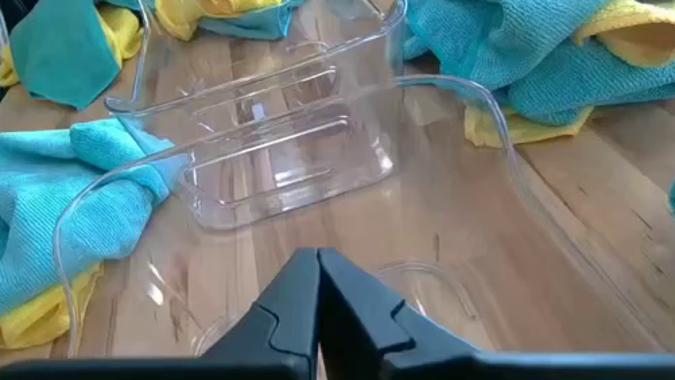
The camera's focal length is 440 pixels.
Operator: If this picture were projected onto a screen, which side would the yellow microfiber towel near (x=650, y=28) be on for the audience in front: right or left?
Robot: right
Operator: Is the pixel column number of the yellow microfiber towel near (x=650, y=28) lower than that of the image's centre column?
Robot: no
